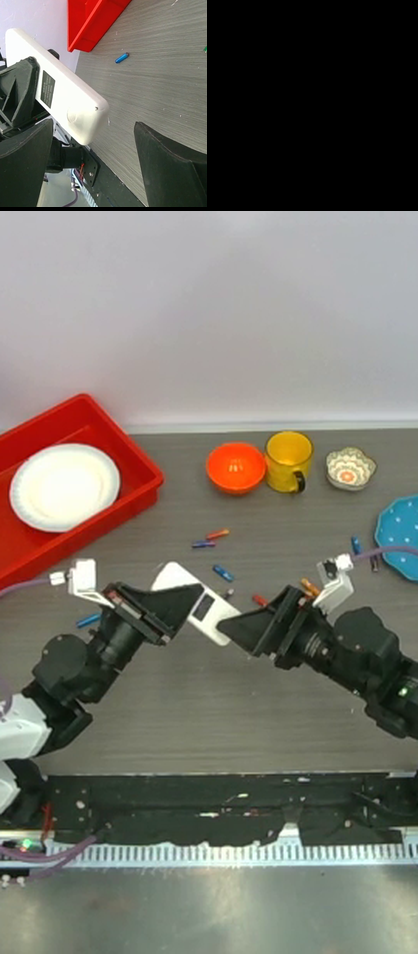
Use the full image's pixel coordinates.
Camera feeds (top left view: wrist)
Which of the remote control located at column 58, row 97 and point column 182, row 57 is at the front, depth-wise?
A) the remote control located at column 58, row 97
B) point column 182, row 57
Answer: A
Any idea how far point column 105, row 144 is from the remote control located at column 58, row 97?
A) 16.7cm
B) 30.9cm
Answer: B
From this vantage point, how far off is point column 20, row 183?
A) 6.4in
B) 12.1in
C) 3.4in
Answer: C
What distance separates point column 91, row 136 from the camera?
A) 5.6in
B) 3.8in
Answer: A
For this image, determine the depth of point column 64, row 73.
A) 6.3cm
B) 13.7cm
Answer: B
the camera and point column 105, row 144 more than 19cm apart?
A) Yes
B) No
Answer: A
